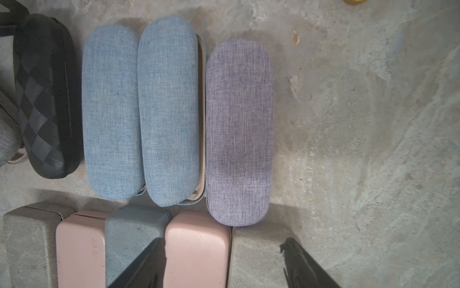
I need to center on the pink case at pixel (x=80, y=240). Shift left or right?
Left, as far as I can tell.
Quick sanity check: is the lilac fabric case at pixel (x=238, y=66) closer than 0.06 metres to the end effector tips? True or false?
False
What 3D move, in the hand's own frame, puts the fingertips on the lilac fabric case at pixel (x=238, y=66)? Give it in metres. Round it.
Go 0.01 metres right, 0.09 metres up and 0.09 metres forward.
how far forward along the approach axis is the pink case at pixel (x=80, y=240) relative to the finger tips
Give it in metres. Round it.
0.06 metres in the pointing direction.
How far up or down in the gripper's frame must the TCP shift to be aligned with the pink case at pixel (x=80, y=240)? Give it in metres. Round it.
The up/down offset of the pink case at pixel (x=80, y=240) from the tool axis, in the end effector's frame, is 0.08 metres down.
